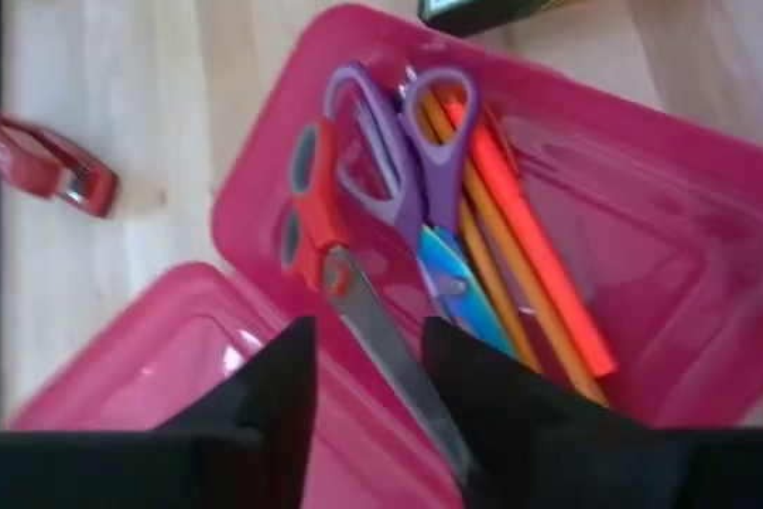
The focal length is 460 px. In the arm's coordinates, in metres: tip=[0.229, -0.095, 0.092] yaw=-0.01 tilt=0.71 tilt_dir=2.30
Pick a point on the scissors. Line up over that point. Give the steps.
Scissors: pixel (421, 218)
Where the gripper would land: (475, 334)
Error right in the image ≈ -0.014 m
Error up in the image ≈ 0.049 m
Image right, in the arm's axes = (cos(yaw), sin(yaw)) = (cos(-0.01), sin(-0.01)) = (1.000, -0.010)
Image up, in the arm's axes = (-sin(yaw), cos(yaw)) = (0.010, 1.000)
Move = error right * image right + error up * image up = -0.014 * (1.000, -0.010) + 0.049 * (0.010, 1.000) = (-0.014, 0.049) m
New position = tip + move = (0.229, -0.095) + (-0.014, 0.049) = (0.215, -0.046) m
Distance to move = sqrt((-0.014)^2 + 0.049^2) = 0.051 m
Lined up before moving (within 0.02 m)? 0.051 >= 0.02, so no
